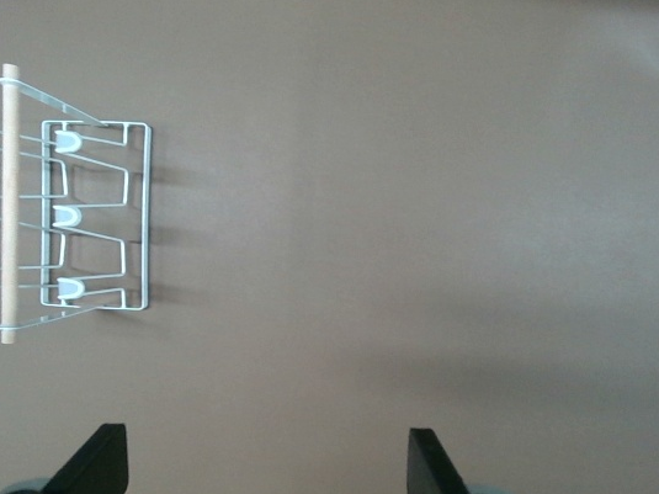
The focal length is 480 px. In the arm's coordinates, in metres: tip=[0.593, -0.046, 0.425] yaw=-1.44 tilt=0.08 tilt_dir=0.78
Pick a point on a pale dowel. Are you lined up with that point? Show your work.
Pale dowel: at (11, 96)
Where the gripper would land: (307, 314)
Error right in the picture ≈ -0.252 m
Error up in the picture ≈ 0.219 m
Picture right, in the arm's axes = (cos(yaw), sin(yaw)) = (cos(-1.44), sin(-1.44)) = (0.130, -0.991)
Picture up, in the arm's axes = (-sin(yaw), cos(yaw)) = (0.991, 0.130)
Move = error right * picture right + error up * picture up = -0.252 * (0.130, -0.991) + 0.219 * (0.991, 0.130) = (0.184, 0.278) m
Target = tip + move = (0.593, -0.046) + (0.184, 0.278) = (0.777, 0.232) m
Distance to move = sqrt(0.184^2 + 0.278^2) = 0.333 m
Lined up (within 0.02 m)? 0.333 >= 0.02, so no
